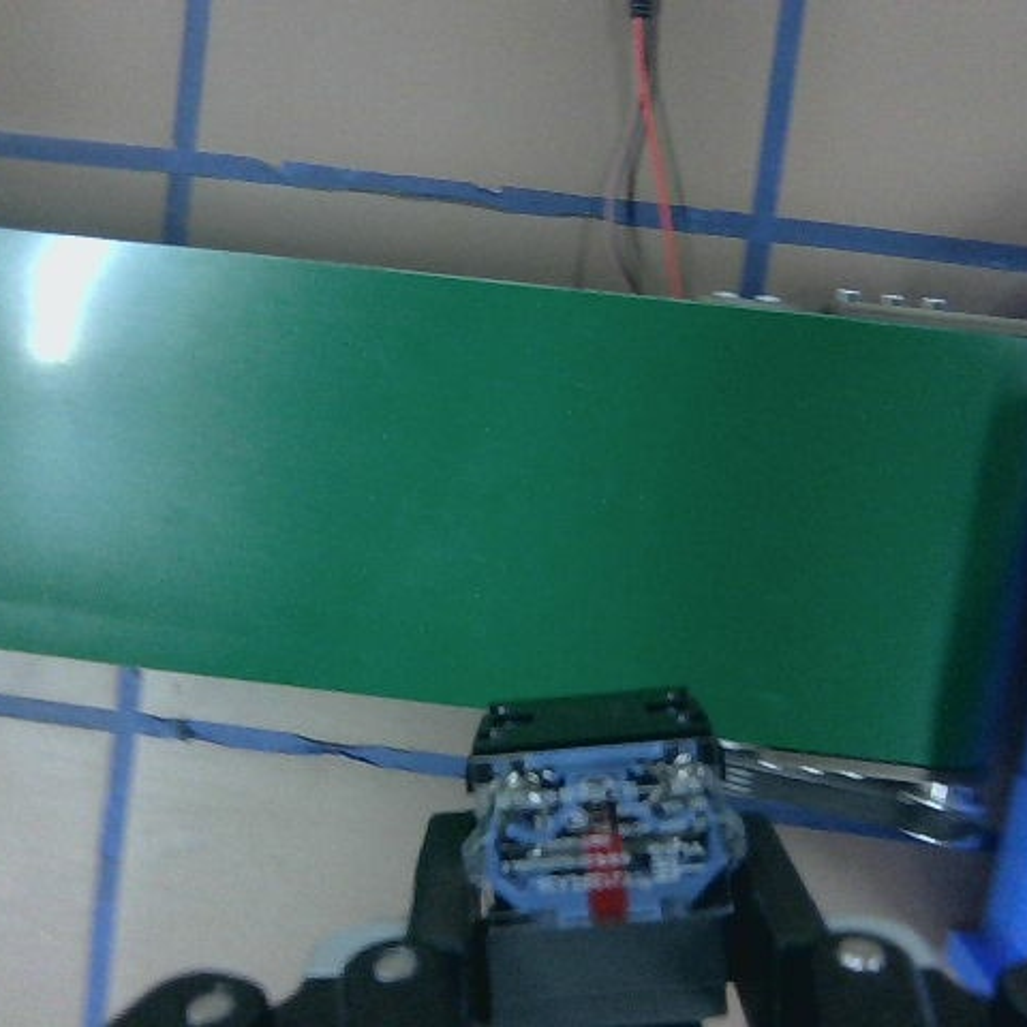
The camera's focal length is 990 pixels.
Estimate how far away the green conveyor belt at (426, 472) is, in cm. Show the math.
Physical size ≈ 14.4 cm
Opposite edges: (401, 696), (448, 280)
Apparent size = √((448 - 401)² + (696 - 280)²) = 419 px
Distance = focal length · physical size / apparent size = 990 · 14.4 / 419 = 34.0 cm
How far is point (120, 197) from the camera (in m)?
0.41
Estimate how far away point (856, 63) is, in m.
0.38
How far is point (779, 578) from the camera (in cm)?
33.9
